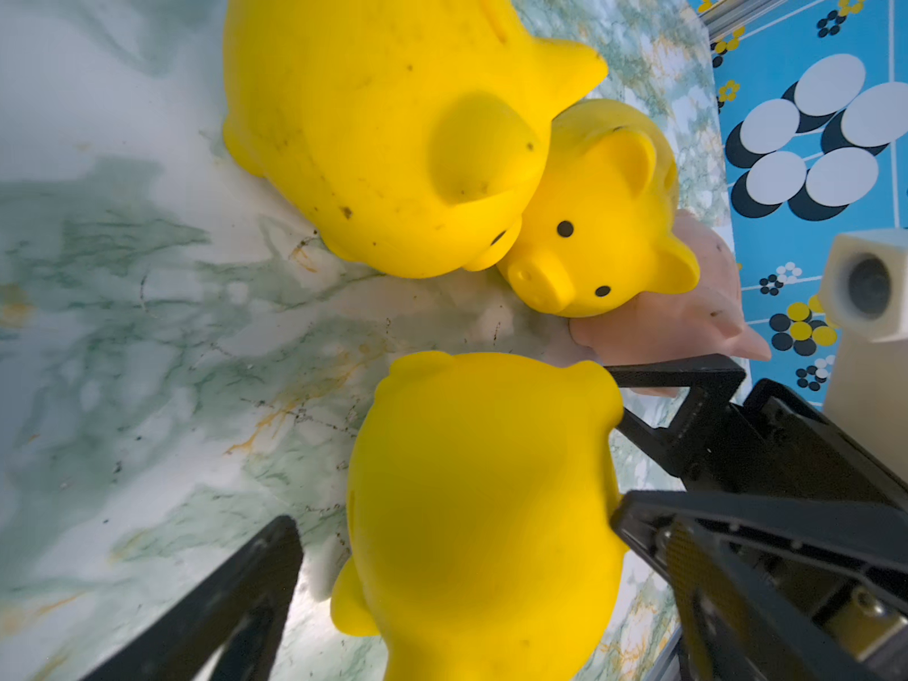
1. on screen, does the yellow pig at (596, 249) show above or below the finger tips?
Above
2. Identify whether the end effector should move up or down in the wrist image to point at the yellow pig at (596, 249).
Up
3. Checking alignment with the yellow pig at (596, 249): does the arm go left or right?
Right
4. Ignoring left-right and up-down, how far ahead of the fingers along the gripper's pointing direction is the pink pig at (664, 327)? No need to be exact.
6 inches
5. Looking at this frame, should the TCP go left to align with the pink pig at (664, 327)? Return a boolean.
False
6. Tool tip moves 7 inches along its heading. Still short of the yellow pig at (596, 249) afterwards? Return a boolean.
False
